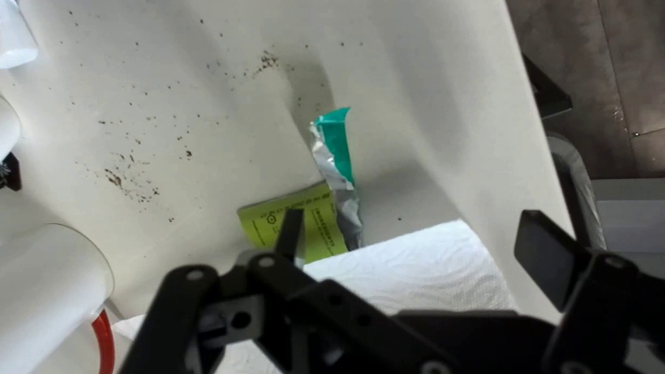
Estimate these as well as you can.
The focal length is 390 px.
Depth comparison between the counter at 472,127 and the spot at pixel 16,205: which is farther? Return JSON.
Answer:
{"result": "spot at pixel 16,205"}
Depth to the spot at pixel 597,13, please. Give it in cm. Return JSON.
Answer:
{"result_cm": 80.9}
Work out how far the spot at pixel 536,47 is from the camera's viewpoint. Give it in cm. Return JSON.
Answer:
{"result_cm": 86.5}
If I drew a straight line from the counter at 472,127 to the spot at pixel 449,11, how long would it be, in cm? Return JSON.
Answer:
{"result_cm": 5.0}
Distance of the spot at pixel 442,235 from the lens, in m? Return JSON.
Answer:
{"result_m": 0.189}
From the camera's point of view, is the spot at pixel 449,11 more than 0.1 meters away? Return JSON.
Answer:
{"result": true}
